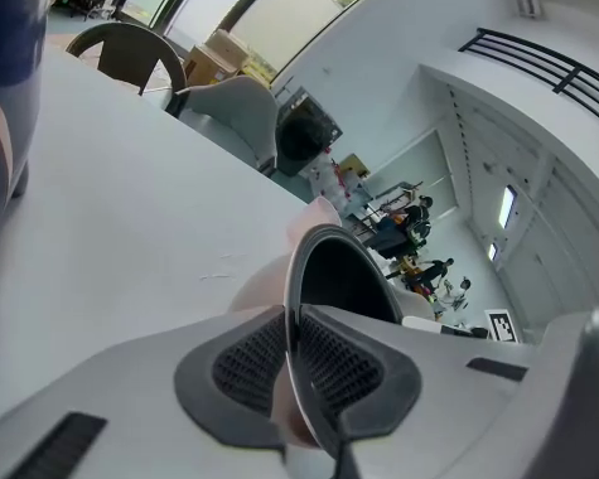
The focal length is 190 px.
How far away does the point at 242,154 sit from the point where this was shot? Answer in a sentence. The scene depth at the point at 242,154 is 0.99 m.
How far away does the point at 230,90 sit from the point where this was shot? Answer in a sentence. The scene depth at the point at 230,90 is 0.79 m.
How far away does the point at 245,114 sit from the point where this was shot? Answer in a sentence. The scene depth at the point at 245,114 is 0.92 m.
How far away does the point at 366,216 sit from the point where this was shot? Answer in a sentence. The scene depth at the point at 366,216 is 4.97 m.
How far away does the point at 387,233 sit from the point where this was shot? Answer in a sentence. The scene depth at the point at 387,233 is 4.37 m.
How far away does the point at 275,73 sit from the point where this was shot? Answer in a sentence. The scene depth at the point at 275,73 is 2.45 m.
